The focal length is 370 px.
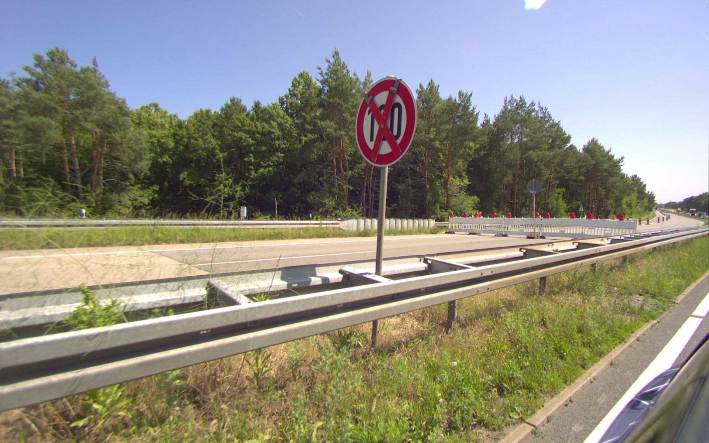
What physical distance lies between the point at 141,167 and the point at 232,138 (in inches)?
384

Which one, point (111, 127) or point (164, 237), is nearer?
point (164, 237)

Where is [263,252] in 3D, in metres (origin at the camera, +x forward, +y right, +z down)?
(10.33, -2.43, 0.96)

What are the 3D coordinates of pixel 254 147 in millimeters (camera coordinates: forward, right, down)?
(37481, -9691, -6856)

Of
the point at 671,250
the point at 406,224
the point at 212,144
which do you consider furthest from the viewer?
the point at 212,144

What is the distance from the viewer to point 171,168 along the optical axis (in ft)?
128

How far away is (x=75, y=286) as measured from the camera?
5331mm

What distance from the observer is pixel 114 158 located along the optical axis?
39.6 meters

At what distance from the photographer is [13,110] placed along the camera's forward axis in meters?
28.0

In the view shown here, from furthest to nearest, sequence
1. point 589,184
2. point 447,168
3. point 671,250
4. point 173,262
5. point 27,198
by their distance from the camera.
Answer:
1. point 589,184
2. point 447,168
3. point 27,198
4. point 671,250
5. point 173,262

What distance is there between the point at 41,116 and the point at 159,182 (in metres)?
13.9

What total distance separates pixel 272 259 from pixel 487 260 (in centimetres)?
512

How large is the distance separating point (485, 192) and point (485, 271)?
1773 inches

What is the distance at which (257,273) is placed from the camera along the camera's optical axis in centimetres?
671

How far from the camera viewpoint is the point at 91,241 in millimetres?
11712

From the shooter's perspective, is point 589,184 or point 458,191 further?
point 589,184

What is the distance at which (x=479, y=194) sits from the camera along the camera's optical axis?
158ft

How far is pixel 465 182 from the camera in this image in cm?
4440

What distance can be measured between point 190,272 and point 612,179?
84247mm

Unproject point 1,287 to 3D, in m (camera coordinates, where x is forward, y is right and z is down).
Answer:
(5.21, -4.95, 0.96)

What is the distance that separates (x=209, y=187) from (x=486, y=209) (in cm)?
3372

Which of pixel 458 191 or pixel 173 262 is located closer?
pixel 173 262

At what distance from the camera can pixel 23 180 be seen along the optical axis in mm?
40226
